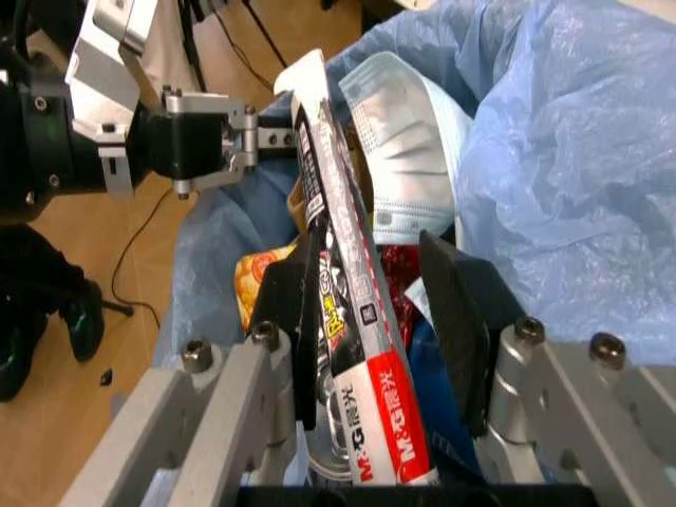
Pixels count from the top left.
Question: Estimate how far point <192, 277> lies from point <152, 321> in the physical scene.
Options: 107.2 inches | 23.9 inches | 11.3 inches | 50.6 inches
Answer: 50.6 inches

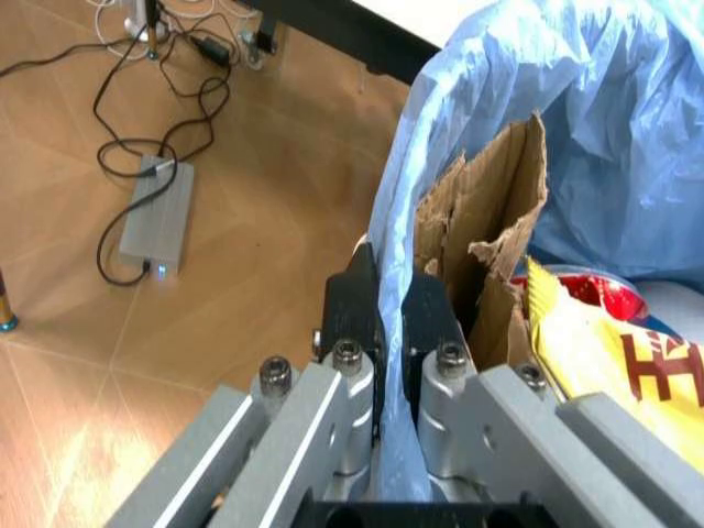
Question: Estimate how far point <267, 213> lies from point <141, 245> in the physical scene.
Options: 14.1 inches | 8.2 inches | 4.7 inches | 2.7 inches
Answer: 14.1 inches

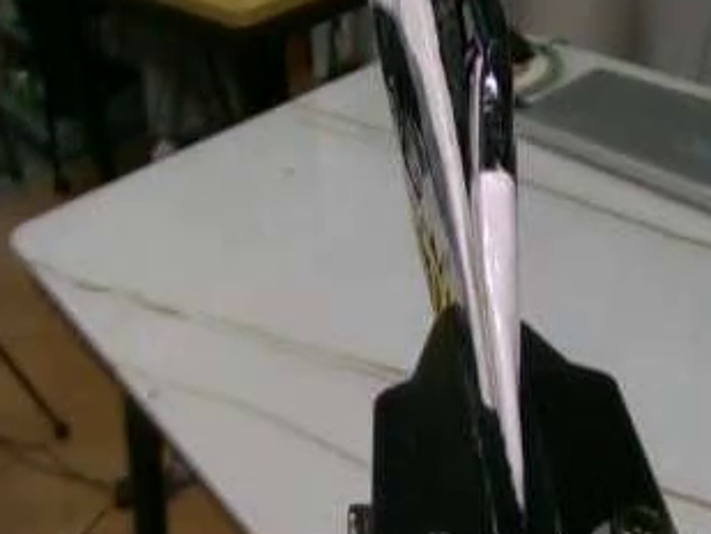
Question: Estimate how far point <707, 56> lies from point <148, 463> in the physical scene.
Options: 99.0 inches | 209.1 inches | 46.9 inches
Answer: 99.0 inches

